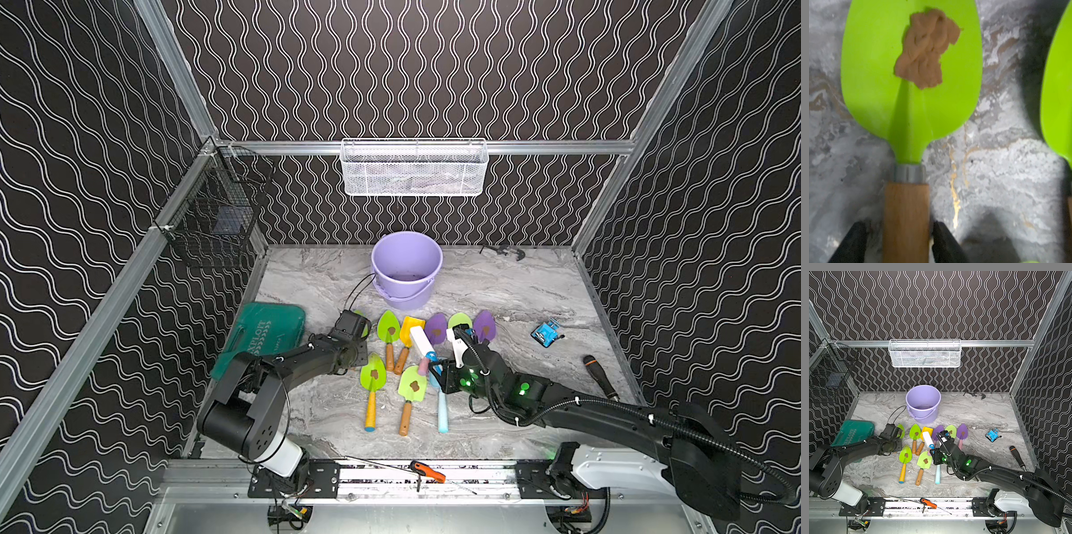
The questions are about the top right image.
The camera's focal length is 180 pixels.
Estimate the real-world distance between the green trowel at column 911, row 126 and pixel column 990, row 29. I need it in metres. 0.069 m
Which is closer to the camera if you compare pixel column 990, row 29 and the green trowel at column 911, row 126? the green trowel at column 911, row 126
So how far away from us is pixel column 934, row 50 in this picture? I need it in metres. 0.090 m
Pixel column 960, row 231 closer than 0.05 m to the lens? no
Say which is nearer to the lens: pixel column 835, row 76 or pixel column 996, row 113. pixel column 835, row 76
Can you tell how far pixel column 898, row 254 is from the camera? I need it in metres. 0.074 m
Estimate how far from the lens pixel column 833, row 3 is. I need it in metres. 0.084 m
